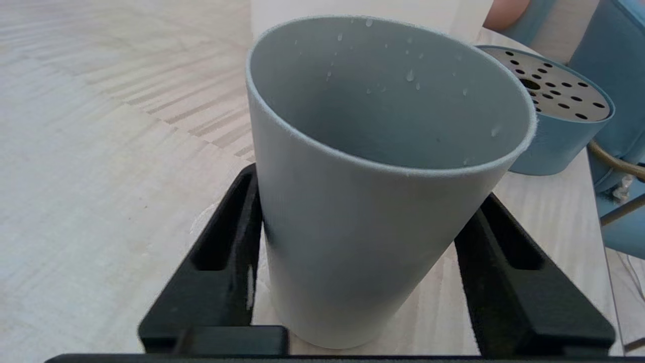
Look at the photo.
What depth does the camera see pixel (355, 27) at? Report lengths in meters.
0.110 m or so.
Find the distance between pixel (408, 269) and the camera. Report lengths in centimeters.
It's about 9.3 cm away.
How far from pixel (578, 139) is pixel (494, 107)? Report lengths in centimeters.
Roughly 19.4 cm.
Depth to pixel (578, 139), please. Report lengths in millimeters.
I'd say 237 mm.
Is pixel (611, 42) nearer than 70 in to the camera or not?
Yes
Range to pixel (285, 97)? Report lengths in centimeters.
Approximately 11.2 cm.
